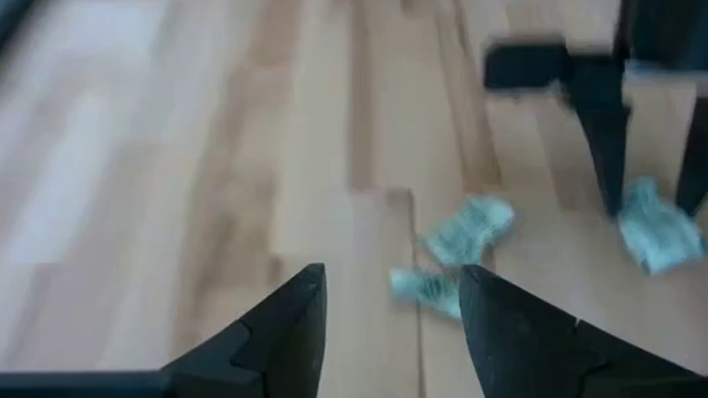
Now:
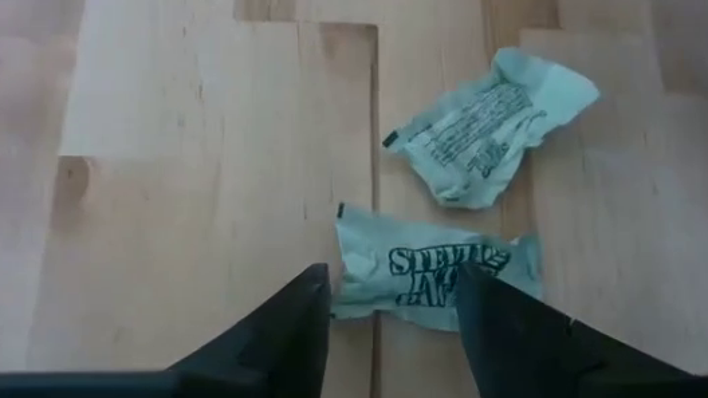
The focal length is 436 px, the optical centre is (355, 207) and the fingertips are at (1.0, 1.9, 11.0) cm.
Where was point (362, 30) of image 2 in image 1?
[405, 193]
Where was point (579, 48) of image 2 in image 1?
[515, 195]
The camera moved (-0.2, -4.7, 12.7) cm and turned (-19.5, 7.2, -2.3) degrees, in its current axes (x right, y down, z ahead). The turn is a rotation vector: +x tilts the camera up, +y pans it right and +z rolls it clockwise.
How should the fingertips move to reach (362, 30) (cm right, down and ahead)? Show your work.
Same point in image 1: (405, 193)
Lens distortion: small
Corrected for the turn = (405, 193) rotated by (19.5, -7.2, 2.3) degrees = (355, 38)
Disparity in y = 38 − 30 = 8 px, too small to triangulate
Depth ≈ 13.0 cm
Right of the camera = (x − centre x) × depth / focal length = (362 − 355) × 13.0 / 436 = 0.2 cm
Down from the camera = (y − centre y) × depth / focal length = (30 − 207) × 13.0 / 436 = -5.3 cm
Offset = (right, down, depth) − fingertips = (0.2, -5.3, 13.0) − (1.0, 1.9, 11.0) = (-0.8, -7.2, 2.0) cm
Would closing now pinch that exact spot? no
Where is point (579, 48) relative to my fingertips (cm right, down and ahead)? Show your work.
Same point in image 1: (515, 195)
Lens distortion: small
Corrected for the turn = (515, 195) rotated by (19.5, -7.2, 2.3) degrees = (467, 48)
Disparity in x = 467 − 579 = -112 px
Pixels from centre = 467 − 355 = 112 px
Depth = (focal length × move right − pixels from centre × move ahead) / disparity = (436 × (-0.2) − 112 × 12.7) / (-112) = (-87.2 − 1422.4) / (-112) = -1509.6 / (-112) = 13.5 cm
Right of the camera = (x − centre x) × depth / focal length = (579 − 355) × 13.5 / 436 = 6.9 cm
Down from the camera = (y − centre y) × depth / focal length = (48 − 207) × 13.5 / 436 = -4.9 cm
Offset = (right, down, depth) − fingertips = (6.9, -4.9, 13.5) − (1.0, 1.9, 11.0) = (5.9, -6.8, 2.5) cm
Would closing now pinch that exact spot? no
